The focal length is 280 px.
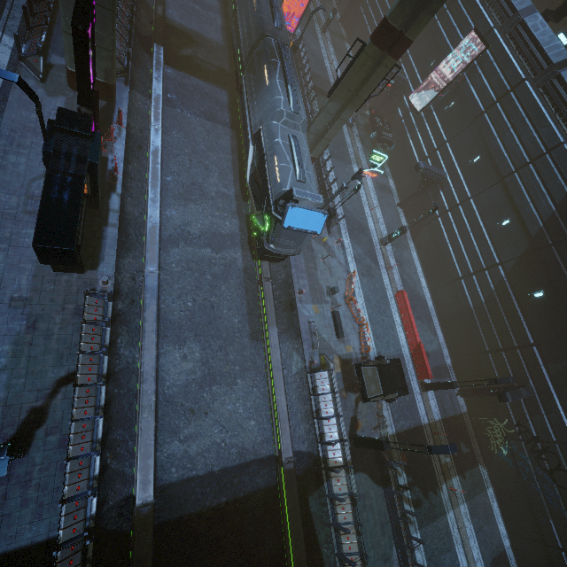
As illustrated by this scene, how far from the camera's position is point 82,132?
36.1 ft

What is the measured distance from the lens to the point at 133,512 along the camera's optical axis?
11.3m

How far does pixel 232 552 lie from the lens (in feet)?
41.4

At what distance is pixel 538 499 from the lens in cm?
1844

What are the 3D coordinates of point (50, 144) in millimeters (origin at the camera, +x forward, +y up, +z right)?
(10672, 5219, -8754)

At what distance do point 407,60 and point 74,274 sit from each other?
1415 inches

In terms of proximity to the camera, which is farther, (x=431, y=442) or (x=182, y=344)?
(x=431, y=442)

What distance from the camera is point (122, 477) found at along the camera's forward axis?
37.9ft

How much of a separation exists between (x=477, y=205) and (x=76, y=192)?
87.8 feet

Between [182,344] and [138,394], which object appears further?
[182,344]

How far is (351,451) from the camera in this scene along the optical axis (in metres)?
16.1

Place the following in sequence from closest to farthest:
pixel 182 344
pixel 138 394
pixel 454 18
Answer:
1. pixel 138 394
2. pixel 182 344
3. pixel 454 18

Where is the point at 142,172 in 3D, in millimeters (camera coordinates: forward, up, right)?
(17016, 6673, -8481)

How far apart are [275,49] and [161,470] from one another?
85.3ft

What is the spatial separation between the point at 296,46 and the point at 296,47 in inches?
3.1

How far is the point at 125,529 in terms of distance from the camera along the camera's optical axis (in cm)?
1110

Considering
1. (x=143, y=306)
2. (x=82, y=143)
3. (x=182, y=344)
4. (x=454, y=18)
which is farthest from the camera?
(x=454, y=18)

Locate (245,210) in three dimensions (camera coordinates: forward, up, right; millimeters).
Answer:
(20094, 5180, -2669)

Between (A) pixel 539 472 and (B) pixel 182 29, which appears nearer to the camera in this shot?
(A) pixel 539 472

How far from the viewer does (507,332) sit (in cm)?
2047

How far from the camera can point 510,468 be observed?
19953 mm

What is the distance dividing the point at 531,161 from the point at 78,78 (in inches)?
1073

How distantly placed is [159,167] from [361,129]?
23.3 meters
